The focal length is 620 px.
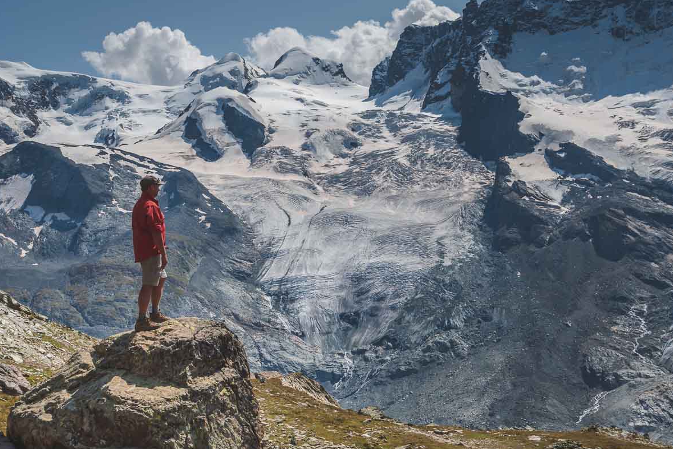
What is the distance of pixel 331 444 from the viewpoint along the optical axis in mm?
39189

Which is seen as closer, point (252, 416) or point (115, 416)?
point (115, 416)

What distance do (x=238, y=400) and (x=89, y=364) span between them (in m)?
4.54

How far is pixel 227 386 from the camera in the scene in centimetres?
1849

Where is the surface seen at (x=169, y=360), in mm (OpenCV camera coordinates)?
(-4744, 3849, 17415)

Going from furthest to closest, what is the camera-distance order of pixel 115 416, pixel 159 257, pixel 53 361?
pixel 53 361 > pixel 159 257 > pixel 115 416

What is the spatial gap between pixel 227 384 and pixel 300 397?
48.7 m

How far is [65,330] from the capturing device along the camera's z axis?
1805 inches

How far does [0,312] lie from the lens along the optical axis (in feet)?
123

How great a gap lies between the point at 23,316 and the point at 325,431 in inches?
877

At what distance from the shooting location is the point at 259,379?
231 ft

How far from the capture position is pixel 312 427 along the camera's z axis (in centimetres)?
4549

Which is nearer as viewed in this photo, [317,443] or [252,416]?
[252,416]

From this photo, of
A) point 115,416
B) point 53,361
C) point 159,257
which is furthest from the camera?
point 53,361

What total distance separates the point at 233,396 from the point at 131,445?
372 cm

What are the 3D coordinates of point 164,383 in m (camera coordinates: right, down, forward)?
(-4.77, 4.42, 17.05)

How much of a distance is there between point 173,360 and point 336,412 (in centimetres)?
4720

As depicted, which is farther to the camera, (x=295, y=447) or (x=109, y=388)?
(x=295, y=447)

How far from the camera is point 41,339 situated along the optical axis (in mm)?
37789

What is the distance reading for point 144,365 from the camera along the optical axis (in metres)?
17.3

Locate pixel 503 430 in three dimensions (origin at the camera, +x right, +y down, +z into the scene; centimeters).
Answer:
(2041, 2533, 7748)

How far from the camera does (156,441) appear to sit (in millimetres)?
15632

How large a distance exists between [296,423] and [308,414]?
6.08 metres
